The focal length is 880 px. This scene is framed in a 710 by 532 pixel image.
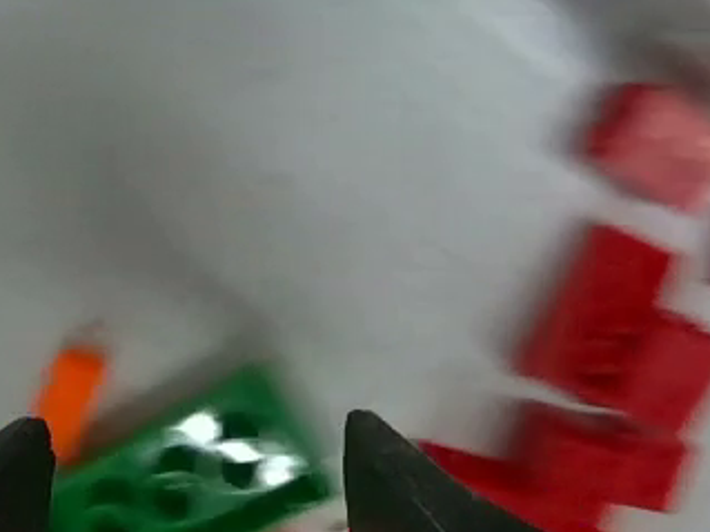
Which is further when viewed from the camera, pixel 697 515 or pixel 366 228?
pixel 697 515

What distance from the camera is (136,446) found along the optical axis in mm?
176

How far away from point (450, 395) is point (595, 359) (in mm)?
29

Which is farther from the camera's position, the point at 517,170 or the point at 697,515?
the point at 697,515

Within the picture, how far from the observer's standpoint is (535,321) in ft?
0.609

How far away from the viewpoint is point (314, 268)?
0.590 feet

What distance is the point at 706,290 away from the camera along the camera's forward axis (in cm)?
18.6

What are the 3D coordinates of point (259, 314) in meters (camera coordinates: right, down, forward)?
(-0.020, 0.010, 0.182)

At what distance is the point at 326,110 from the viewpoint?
172 mm

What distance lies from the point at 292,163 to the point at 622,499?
3.79 inches

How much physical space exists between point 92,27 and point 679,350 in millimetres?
130

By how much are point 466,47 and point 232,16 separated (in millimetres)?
44

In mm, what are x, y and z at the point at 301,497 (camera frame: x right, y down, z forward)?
(-11, 49, 184)

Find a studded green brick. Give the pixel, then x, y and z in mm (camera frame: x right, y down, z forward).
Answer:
[190,493], at (-35, 48, 182)

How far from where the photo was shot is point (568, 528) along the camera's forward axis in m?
0.187

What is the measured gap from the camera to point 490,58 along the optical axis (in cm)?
17.2

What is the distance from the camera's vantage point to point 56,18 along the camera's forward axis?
0.164 metres
